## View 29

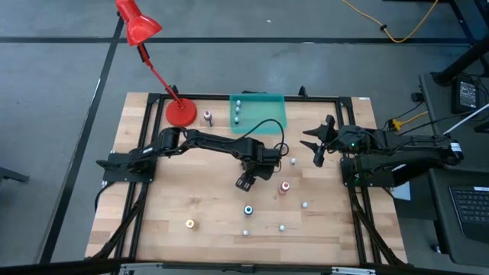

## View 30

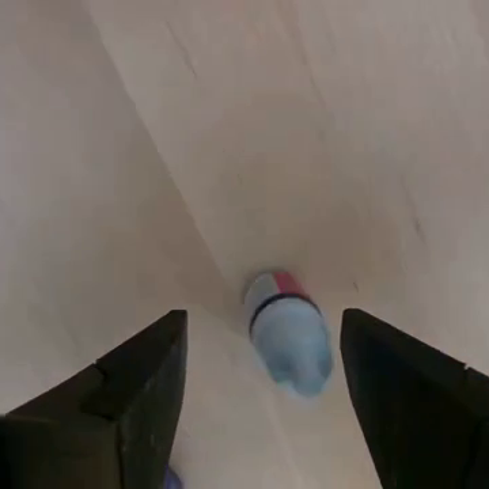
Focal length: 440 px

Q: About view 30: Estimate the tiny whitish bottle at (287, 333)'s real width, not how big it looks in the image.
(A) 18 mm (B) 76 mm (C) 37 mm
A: A
